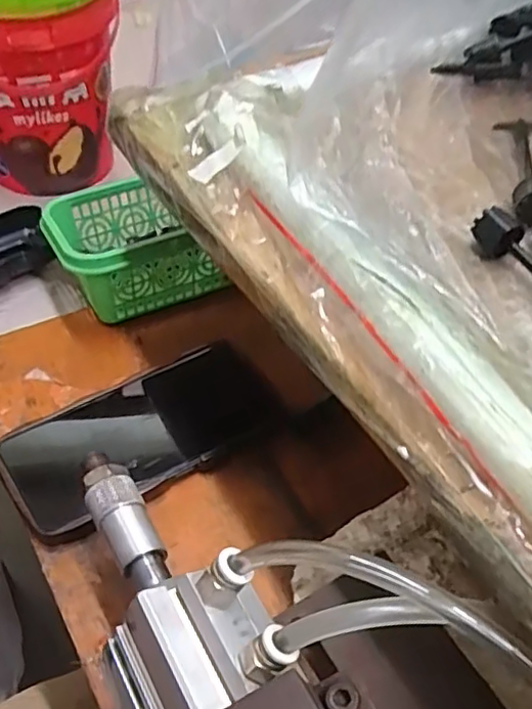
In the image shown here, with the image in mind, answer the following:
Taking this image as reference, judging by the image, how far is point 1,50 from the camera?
464 millimetres

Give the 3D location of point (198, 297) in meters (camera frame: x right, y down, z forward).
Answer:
(-0.050, -0.034, 0.459)

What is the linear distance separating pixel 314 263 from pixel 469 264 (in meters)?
0.066

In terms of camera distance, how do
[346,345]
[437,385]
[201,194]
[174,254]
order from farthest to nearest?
[174,254] → [201,194] → [346,345] → [437,385]

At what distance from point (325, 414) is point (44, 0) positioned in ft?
1.049

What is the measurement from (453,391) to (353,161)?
12.8 centimetres

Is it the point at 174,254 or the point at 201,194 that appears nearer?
the point at 201,194

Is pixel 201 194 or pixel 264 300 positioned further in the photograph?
pixel 201 194

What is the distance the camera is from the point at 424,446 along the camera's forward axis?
0.208 metres

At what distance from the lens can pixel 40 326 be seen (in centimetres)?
43.4

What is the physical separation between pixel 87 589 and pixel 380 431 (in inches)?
7.13

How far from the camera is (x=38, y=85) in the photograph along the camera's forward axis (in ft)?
1.587

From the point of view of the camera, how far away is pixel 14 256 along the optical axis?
47.8 cm

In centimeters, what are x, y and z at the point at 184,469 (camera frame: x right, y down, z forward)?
(-4.8, 6.9, 34.9)

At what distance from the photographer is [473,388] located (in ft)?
0.674

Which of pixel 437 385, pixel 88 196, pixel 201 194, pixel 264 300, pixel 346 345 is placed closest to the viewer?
pixel 437 385

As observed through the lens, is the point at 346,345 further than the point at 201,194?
No

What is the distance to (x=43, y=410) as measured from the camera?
0.380 m

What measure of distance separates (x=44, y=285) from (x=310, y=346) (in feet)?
0.947

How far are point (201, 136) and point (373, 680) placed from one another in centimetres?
26.2

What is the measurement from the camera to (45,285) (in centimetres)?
46.8

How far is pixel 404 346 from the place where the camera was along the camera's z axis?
224 millimetres

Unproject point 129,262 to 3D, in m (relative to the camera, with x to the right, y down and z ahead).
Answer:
(-0.088, -0.051, 0.406)
